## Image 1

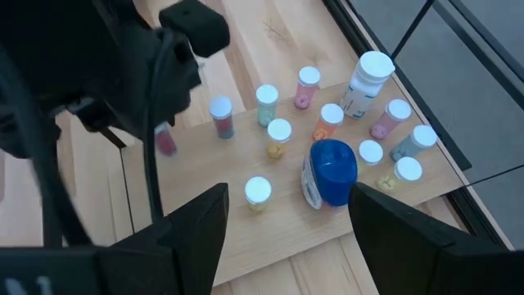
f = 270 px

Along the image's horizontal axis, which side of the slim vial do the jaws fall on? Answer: left
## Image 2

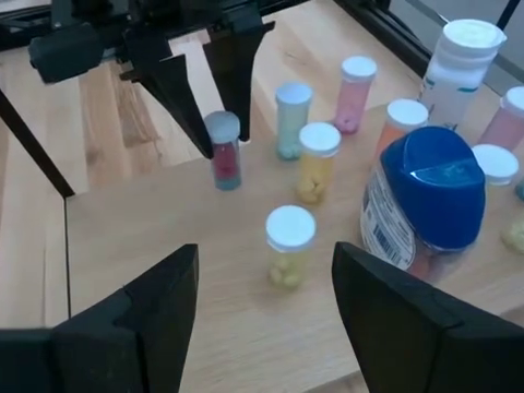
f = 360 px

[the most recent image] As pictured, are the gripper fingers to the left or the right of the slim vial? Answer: left
